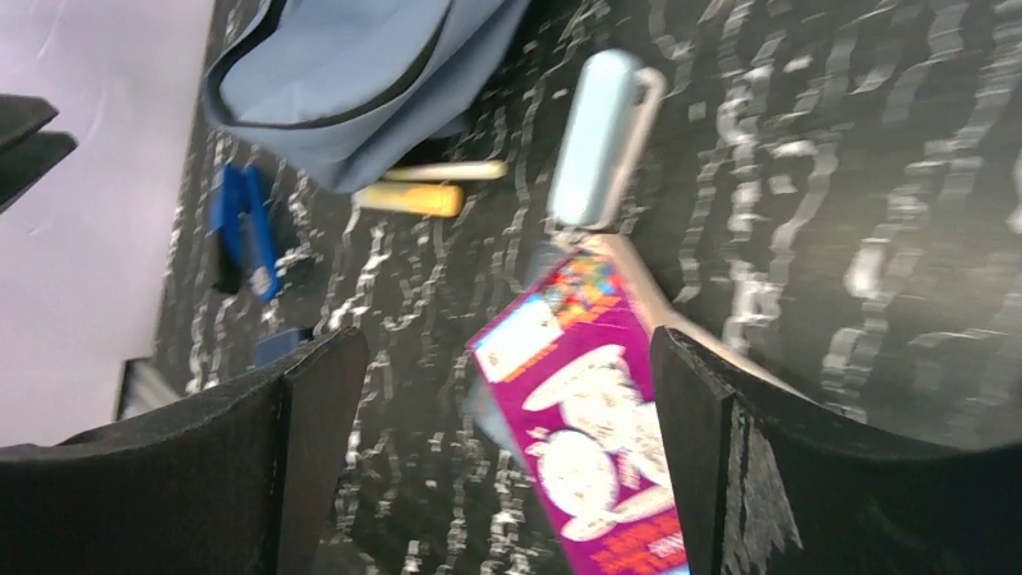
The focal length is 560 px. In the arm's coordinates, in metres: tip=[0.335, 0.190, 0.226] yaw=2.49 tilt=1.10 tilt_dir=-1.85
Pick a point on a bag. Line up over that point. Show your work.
Bag: at (354, 70)
Spot straight below the gripper: (725, 334)
Gap right in the picture ≈ -0.192 m
Gap up in the picture ≈ 0.169 m
Picture right, in the arm's axes = (cos(yaw), sin(yaw)) = (cos(2.49), sin(2.49)) = (-0.795, 0.606)
Picture up, in the arm's axes = (-sin(yaw), cos(yaw)) = (-0.606, -0.795)
Move = gap right × picture right + gap up × picture up = -0.192 × (-0.795, 0.606) + 0.169 × (-0.606, -0.795) = (0.050, -0.251) m
New position = tip + move = (0.335, 0.190) + (0.050, -0.251) = (0.385, -0.061) m
Length of the move = √(0.050² + (-0.251)²) = 0.256 m
Lined up before moving (within 0.02 m)? 0.256 ≥ 0.02, so no
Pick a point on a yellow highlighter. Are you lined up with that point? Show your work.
Yellow highlighter: at (422, 198)
Spot straight below the gripper: (725, 334)
Gap right in the picture ≈ -0.225 m
Gap up in the picture ≈ 0.109 m
Picture right, in the arm's axes = (cos(yaw), sin(yaw)) = (cos(2.49), sin(2.49)) = (-0.795, 0.606)
Picture up, in the arm's axes = (-sin(yaw), cos(yaw)) = (-0.606, -0.795)
Move = gap right × picture right + gap up × picture up = -0.225 × (-0.795, 0.606) + 0.109 × (-0.606, -0.795) = (0.113, -0.223) m
New position = tip + move = (0.335, 0.190) + (0.113, -0.223) = (0.448, -0.033) m
Length of the move = √(0.113² + (-0.223)²) = 0.250 m
Lined up (within 0.02 m)? 0.250 ≥ 0.02, so no
